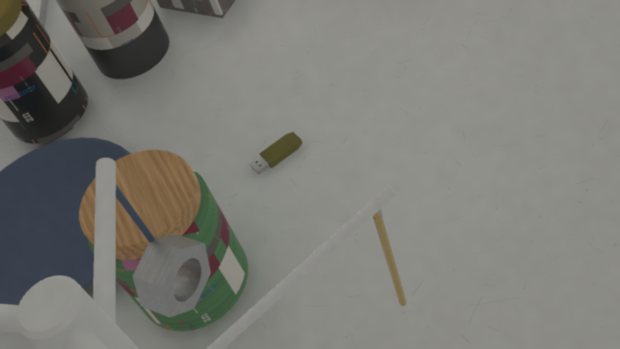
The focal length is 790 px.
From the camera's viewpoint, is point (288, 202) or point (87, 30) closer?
point (288, 202)

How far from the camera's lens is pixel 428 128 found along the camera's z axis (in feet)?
2.08

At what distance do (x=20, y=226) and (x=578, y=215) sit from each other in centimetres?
45.0

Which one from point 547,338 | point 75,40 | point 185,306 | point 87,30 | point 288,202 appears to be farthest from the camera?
point 75,40

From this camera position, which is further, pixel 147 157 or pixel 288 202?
pixel 288 202

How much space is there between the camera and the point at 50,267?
0.63 meters

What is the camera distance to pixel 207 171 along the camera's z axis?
0.66 meters

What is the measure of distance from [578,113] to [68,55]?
0.50m

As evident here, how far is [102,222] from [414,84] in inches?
14.52

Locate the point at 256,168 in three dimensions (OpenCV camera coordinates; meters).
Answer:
(-0.044, -0.005, 0.641)

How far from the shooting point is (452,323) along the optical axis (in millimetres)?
527

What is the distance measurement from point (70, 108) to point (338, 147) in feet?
0.83

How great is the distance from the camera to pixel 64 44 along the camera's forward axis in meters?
0.81

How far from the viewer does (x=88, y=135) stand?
2.365 feet

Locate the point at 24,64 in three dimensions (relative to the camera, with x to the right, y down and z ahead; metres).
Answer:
(-0.239, -0.092, 0.658)

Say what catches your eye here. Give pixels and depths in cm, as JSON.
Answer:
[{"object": "plug", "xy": [276, 152], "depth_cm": 64.4}, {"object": "plate", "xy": [48, 215], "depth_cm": 66.7}, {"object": "jar", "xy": [169, 212], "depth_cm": 49.3}]

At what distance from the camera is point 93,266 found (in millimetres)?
616

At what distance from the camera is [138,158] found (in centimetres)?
52.7
